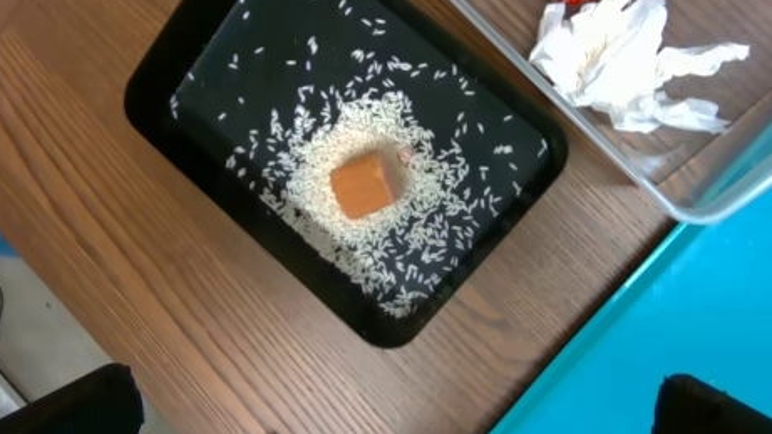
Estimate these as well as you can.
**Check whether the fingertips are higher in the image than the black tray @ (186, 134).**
No

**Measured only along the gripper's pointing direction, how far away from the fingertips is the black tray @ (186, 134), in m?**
0.329 m

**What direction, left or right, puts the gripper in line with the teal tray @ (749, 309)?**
Right

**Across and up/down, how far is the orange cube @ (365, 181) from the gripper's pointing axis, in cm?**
2.2 cm to the left; 7.6 cm down

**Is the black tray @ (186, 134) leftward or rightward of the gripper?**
Left

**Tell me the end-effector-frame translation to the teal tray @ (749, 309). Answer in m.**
0.222 m to the right; 0.138 m down; 0.206 m forward

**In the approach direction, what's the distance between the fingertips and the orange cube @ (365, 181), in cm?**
26.2 cm

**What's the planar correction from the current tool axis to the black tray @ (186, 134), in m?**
0.164 m to the left; 0.066 m down

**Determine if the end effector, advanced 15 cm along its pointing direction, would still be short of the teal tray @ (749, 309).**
Yes

